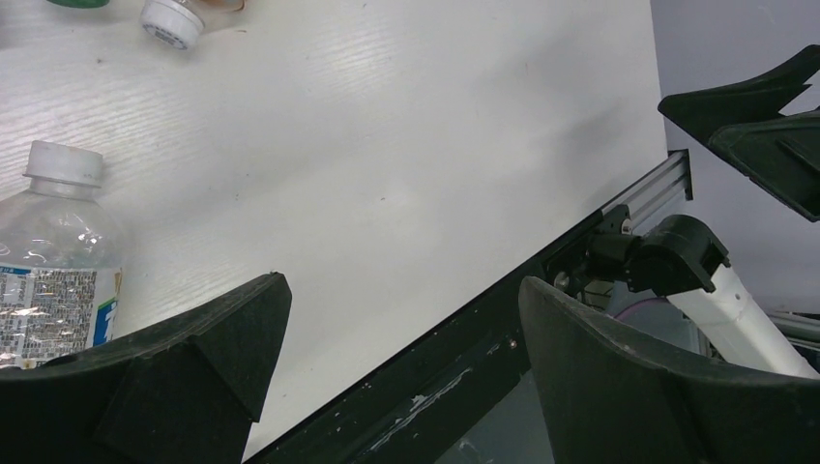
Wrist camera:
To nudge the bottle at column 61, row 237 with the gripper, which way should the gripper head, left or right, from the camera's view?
left
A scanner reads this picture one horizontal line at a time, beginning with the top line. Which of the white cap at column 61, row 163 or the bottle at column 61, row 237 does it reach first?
the white cap
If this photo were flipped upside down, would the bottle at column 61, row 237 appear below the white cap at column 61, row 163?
no
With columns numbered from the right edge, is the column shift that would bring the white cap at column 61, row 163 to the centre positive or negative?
negative
